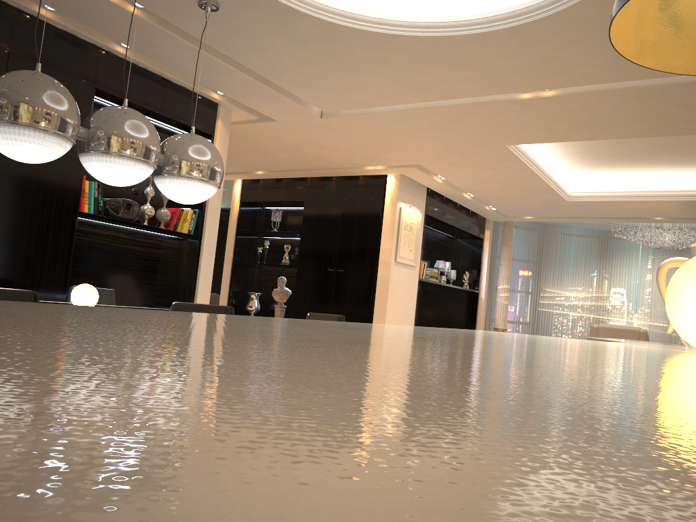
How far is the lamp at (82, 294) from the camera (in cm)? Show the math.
Edges: (70, 294), (98, 294)
Physical size ~ 13.8 cm
Size in pixels = 98 - 70 = 28 px
Focal length ~ 600 px
Depth = focal length * physical size / size in pixels = 600 * 13.8 / 28 = 295.7 cm
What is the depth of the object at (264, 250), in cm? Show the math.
Edges: (264, 240), (259, 262)
Physical size ~ 34.2 cm
Size in pixels = sqrt((264 - 259)**2 + (262 - 240)**2) = 23 px
Depth = focal length * physical size / size in pixels = 600 * 34.2 / 23 = 892.2 cm
